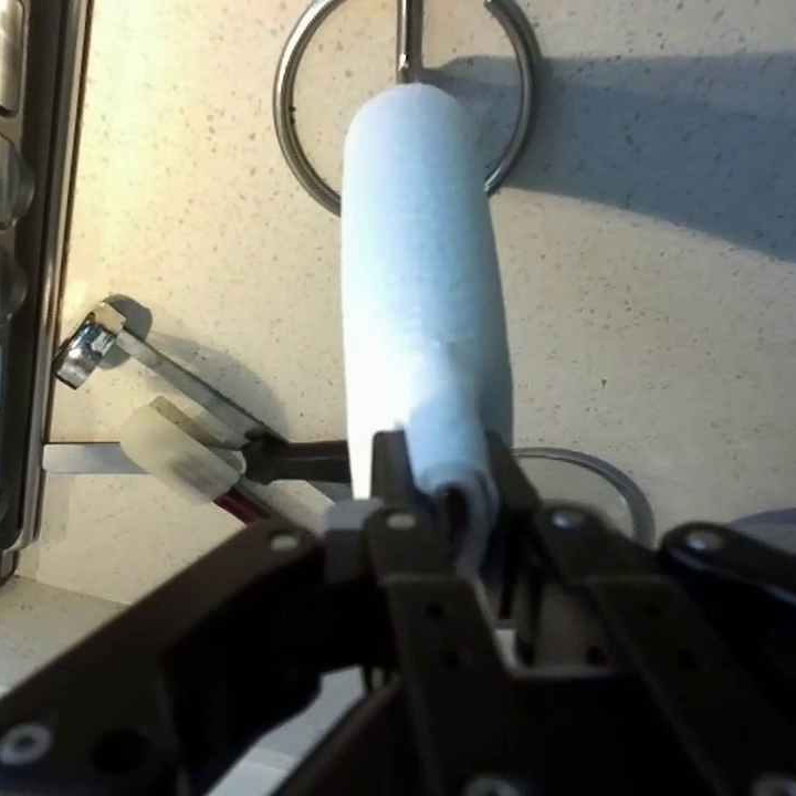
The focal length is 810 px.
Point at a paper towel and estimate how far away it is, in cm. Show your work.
Position in the image: (425, 307)
Endpoints: (343, 312), (503, 305)
Apparent span = √((503 - 343)² + (312 - 305)²) = 160 px
Actual span ≈ 3.6 cm
Depth = focal length · actual span / apparent span = 810 · 3.6 / 160 = 18.2 cm
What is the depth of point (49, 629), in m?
0.633
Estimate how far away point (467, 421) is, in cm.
15.8
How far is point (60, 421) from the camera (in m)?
0.573
